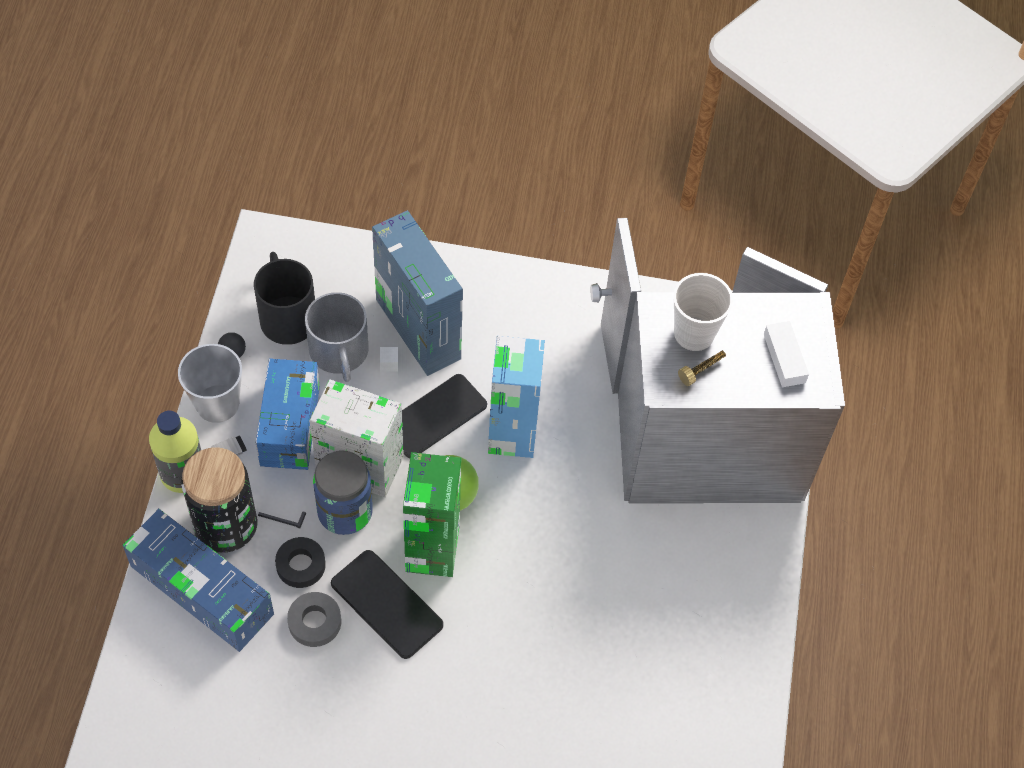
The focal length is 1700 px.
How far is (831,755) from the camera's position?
9.185ft

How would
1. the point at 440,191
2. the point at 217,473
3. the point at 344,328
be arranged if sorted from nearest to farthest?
1. the point at 217,473
2. the point at 344,328
3. the point at 440,191

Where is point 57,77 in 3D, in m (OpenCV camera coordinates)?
(-0.924, -0.623, 3.454)

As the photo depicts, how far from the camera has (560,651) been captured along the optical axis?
2.234 metres

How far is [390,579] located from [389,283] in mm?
421

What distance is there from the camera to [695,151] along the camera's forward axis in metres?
3.189

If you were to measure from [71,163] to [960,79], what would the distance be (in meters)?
1.695

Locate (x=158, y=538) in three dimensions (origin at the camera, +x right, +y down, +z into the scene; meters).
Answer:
(-0.461, 0.201, 2.216)

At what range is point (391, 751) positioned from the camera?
7.078ft

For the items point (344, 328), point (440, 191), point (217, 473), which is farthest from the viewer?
point (440, 191)

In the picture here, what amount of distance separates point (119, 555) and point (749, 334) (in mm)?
1289

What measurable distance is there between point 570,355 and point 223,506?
57.5 cm

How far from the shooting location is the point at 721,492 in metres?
2.323

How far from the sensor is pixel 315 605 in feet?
7.328

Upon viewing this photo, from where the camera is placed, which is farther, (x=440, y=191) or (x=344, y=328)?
(x=440, y=191)

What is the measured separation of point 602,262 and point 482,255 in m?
0.764

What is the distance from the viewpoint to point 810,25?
9.809 feet

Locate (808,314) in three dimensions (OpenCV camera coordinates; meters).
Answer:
(0.383, -0.090, 2.194)

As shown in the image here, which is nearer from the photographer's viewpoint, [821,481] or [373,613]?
[373,613]

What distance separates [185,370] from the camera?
234.1cm

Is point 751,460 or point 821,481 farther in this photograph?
point 821,481

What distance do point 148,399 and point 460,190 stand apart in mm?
741

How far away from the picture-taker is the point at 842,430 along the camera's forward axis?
10.202ft
